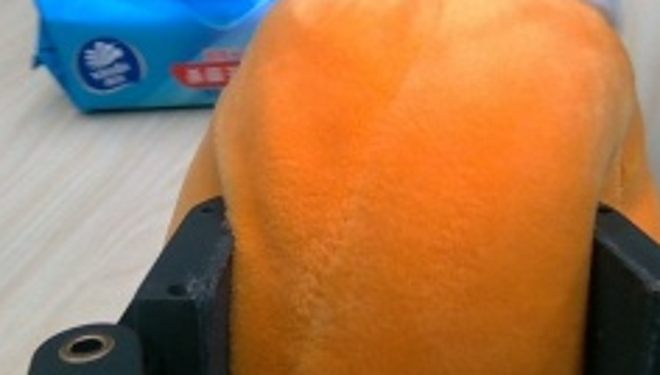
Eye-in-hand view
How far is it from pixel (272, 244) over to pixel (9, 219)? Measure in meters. 0.229 metres
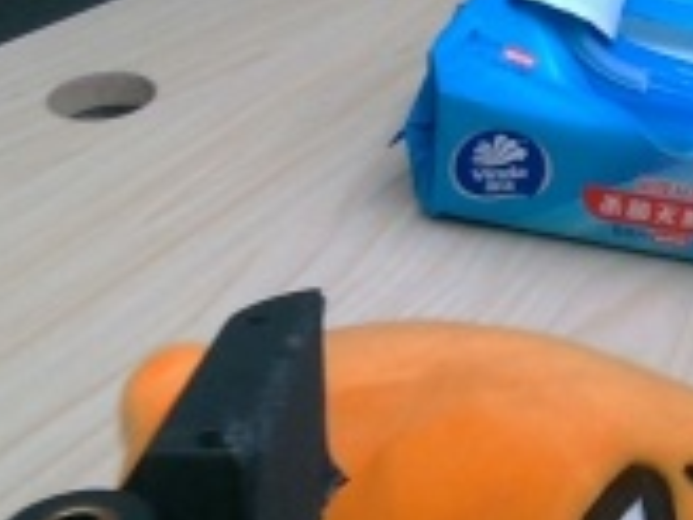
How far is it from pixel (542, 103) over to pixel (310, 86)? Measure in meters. 0.159 metres
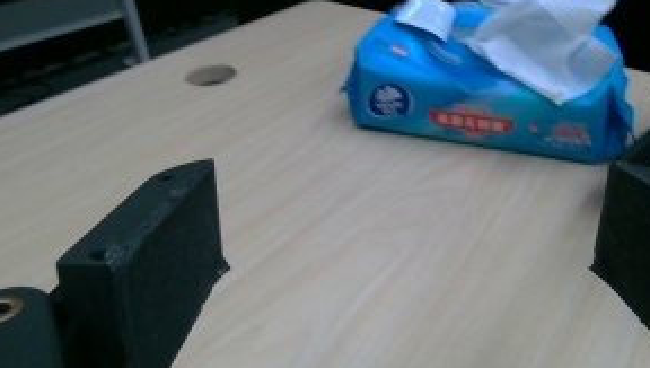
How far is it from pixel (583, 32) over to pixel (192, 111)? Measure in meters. 0.313 metres
